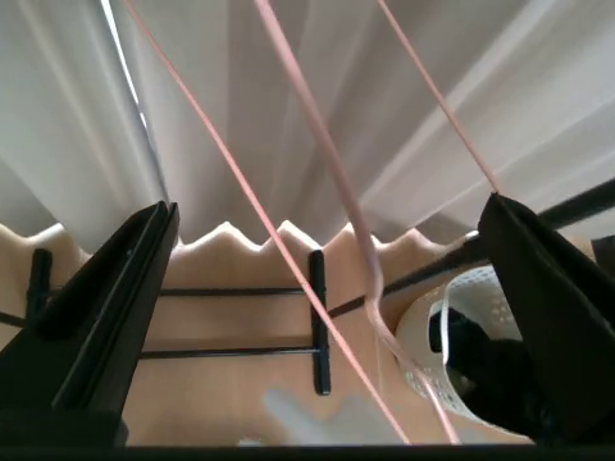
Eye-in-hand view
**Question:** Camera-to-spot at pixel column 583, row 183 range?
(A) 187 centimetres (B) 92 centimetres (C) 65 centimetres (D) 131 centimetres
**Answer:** (B) 92 centimetres

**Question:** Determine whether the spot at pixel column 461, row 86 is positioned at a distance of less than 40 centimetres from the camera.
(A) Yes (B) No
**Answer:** (B) No

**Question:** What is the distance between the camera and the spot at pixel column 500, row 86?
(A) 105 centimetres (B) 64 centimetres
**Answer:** (B) 64 centimetres

